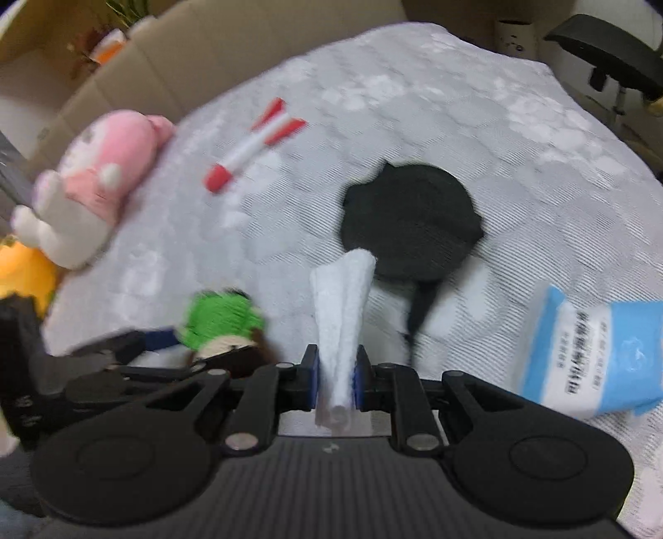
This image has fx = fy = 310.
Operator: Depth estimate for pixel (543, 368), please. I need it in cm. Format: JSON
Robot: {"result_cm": 13.9}
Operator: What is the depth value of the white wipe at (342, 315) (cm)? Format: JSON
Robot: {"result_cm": 14.0}
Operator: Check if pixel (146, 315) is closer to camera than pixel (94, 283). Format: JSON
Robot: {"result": true}
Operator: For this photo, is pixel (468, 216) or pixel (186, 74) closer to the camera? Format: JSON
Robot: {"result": "pixel (468, 216)"}
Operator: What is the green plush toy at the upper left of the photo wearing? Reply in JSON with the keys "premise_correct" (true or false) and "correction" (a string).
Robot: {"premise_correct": false, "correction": "The plush toy at the upper left is pink and white, not green."}
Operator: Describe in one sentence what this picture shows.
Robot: A black gripper holds a folded white cloth or wipe above a bed scattered with plush toys, a blue and white packet, a dark round item and a red and white item.
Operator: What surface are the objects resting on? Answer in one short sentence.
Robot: They are resting on a bed with a pale, quilted cover.
